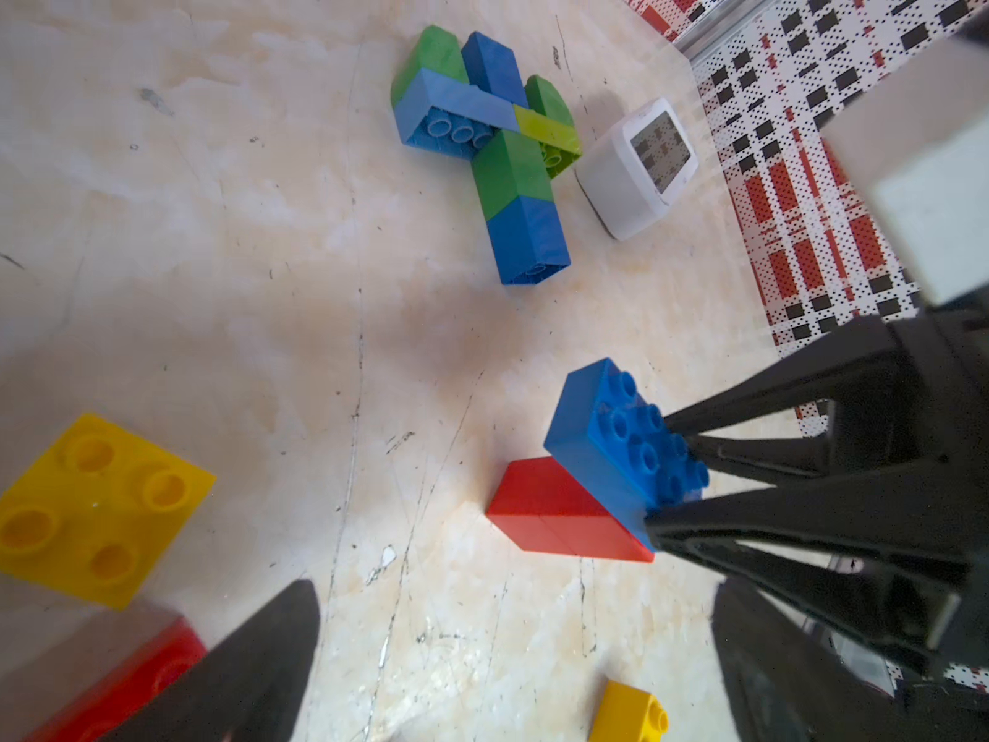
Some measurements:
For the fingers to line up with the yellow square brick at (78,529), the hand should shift 3.8 in left.
